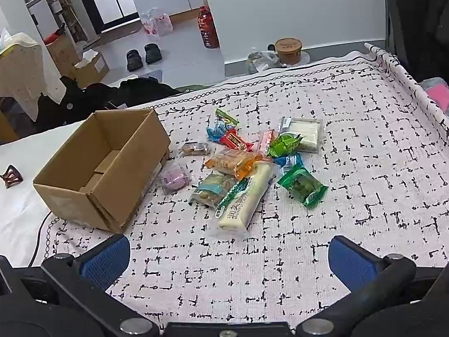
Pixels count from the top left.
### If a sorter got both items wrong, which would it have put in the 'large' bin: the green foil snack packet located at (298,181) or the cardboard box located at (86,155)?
The green foil snack packet.

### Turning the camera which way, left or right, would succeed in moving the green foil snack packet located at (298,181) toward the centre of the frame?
Right.

